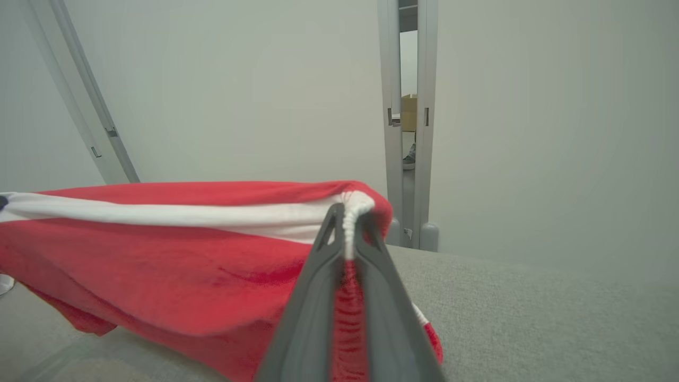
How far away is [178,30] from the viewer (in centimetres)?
64.0

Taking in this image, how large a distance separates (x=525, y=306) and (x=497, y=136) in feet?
1.093

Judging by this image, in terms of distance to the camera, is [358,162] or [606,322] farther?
[358,162]

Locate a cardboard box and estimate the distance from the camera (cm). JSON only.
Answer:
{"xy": [408, 111], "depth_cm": 52.2}

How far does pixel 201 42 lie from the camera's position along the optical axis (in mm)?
631

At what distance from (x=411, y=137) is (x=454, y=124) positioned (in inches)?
3.31

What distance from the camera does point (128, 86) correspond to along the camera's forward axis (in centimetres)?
77.8

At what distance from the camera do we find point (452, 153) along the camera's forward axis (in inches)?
20.44

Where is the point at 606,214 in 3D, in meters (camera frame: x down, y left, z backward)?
(0.047, -0.498, -0.466)

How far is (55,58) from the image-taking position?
27.96 inches

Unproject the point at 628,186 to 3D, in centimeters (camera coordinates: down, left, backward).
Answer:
(-0.5, -51.1, -43.6)

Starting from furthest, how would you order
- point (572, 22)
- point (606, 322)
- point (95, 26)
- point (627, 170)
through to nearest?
point (95, 26) > point (627, 170) > point (572, 22) > point (606, 322)

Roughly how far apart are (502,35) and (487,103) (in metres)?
0.109

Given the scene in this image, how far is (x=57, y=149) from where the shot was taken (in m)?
0.754

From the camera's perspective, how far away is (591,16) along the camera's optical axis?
36.9 centimetres

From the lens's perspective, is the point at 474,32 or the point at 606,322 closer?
the point at 606,322

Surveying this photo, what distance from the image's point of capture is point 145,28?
2.123 ft

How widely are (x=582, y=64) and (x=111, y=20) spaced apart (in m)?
1.049
